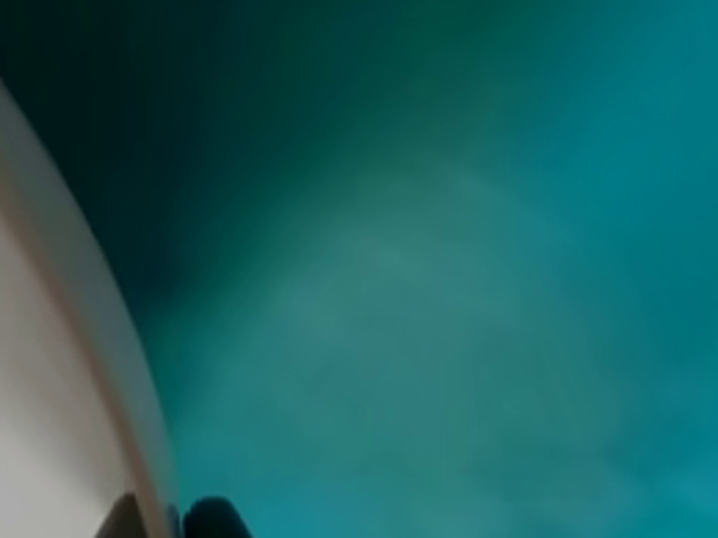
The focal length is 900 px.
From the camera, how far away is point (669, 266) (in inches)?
4.63

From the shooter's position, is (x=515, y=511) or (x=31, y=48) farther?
(x=515, y=511)

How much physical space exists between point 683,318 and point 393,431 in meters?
0.040

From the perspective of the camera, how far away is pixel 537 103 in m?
0.105

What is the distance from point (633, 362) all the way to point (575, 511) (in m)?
0.028

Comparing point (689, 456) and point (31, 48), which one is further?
point (689, 456)

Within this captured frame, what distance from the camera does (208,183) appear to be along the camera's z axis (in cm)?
10.7

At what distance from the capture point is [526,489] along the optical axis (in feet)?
0.451

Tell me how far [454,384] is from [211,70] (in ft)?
0.179

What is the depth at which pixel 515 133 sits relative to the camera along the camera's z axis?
107 mm

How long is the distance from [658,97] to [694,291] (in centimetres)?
2.7

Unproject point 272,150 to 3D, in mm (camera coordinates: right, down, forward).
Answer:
(-10, -14, 106)

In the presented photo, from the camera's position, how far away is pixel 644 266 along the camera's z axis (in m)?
0.118

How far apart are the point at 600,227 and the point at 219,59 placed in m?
0.050

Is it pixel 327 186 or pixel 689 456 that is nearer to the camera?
pixel 327 186

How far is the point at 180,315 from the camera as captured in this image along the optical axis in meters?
0.118

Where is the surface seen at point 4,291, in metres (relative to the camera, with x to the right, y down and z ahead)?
(-0.044, 0.003, 0.105)

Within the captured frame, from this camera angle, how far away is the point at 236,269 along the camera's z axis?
115mm

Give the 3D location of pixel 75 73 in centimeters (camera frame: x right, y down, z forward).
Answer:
(-3.3, -2.3, 9.9)

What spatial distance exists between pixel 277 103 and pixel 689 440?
0.074m

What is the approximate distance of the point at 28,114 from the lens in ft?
0.332
